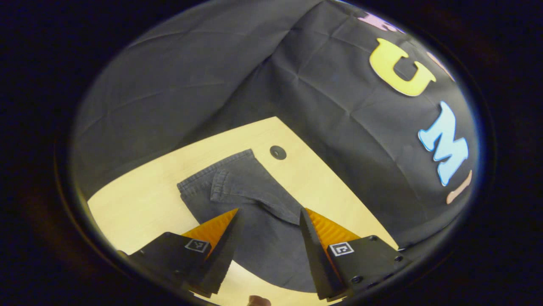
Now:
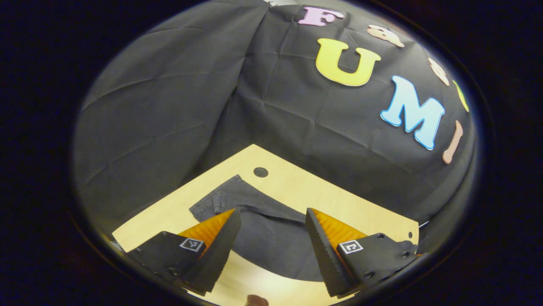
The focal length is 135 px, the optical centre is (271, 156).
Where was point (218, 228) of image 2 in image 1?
on the gripper
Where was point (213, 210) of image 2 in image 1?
[209, 195]
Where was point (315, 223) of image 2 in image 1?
on the gripper
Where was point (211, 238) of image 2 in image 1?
on the gripper
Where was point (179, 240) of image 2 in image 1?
on the gripper
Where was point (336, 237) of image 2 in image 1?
on the gripper
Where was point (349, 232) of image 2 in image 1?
on the gripper
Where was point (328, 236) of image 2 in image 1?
on the gripper
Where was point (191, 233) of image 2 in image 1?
on the gripper
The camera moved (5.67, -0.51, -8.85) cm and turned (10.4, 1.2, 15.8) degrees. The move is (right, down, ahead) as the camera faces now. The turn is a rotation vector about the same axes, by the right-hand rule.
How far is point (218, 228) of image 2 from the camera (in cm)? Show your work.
In image 1: it moves with the camera, so can't triangulate
Estimated depth ≈ 9.4 cm
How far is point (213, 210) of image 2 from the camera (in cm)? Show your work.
In image 1: (209, 195)
Lens distortion: too large to triangulate
Estimated depth ≈ 33.1 cm
